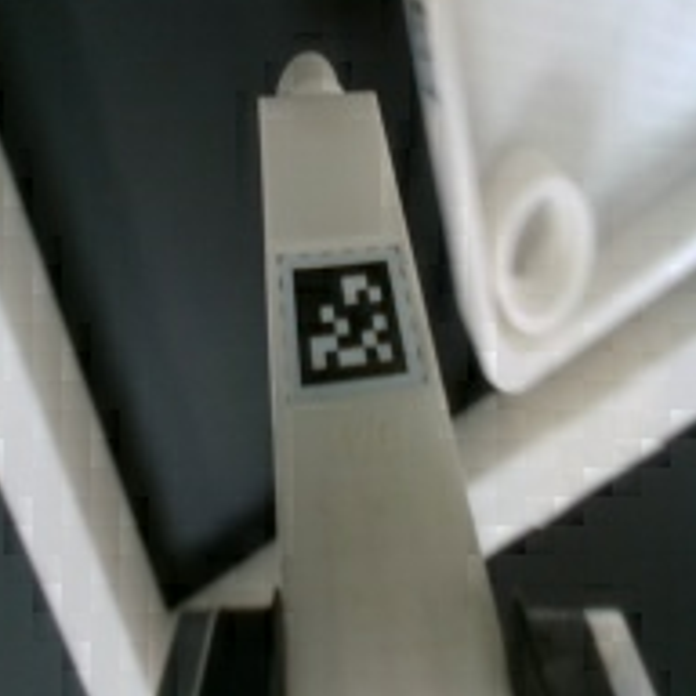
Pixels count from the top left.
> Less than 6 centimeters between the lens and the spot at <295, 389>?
No.
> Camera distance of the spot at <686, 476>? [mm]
Its depth is about 268 millimeters.
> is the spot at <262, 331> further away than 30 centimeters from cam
No.
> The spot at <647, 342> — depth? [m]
About 0.224 meters.
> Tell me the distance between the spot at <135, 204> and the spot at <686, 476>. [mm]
I'd say 251 millimeters.
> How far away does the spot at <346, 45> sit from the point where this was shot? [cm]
The camera is 20.3 centimeters from the spot at <346, 45>.
